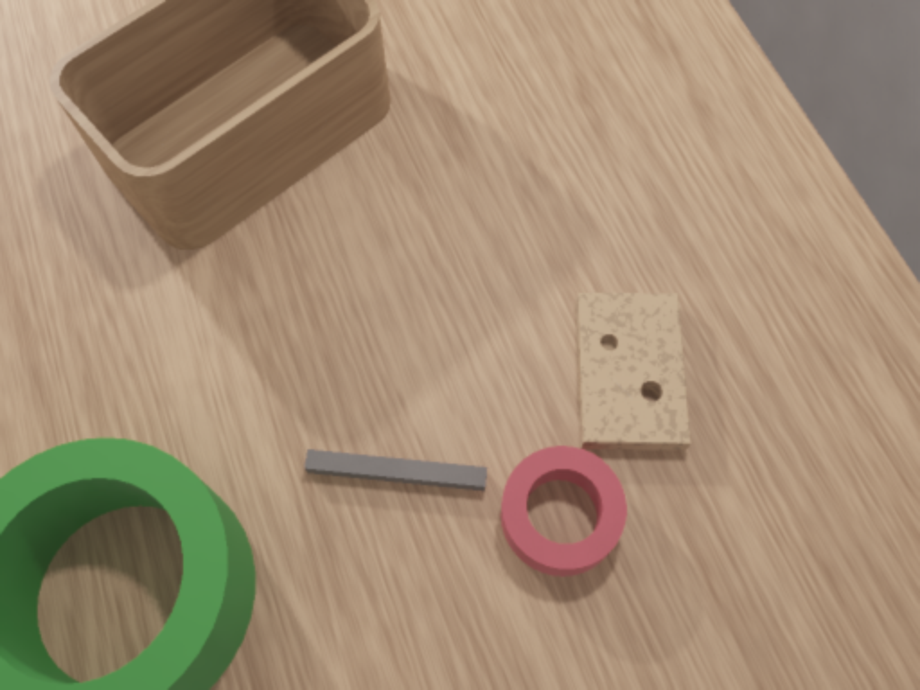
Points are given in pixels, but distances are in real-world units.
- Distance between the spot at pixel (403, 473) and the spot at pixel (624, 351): 11.6 cm
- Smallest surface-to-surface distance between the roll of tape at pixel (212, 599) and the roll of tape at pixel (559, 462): 10.8 cm
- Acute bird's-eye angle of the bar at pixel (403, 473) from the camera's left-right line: 6°
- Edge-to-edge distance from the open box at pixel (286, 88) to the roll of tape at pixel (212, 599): 11.4 cm
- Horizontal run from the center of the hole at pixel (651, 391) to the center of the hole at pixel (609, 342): 3.0 cm
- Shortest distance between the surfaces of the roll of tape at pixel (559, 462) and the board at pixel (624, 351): 0.6 cm
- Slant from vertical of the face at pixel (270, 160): 0°
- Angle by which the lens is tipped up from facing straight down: 24°
